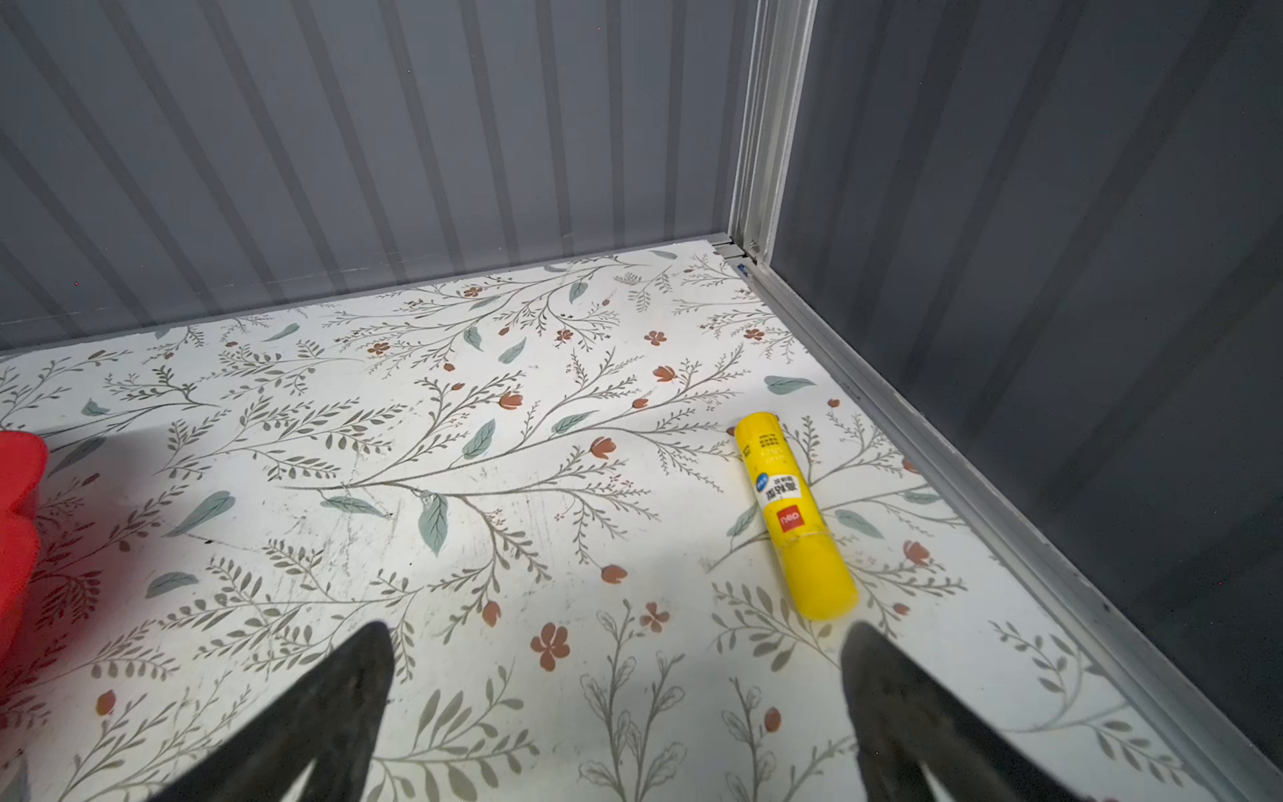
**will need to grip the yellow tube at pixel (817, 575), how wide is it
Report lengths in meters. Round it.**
Around 0.02m across.

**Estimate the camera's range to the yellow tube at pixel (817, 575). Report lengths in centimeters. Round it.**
Close to 18cm.

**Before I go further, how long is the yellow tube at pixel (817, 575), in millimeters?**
About 98mm.

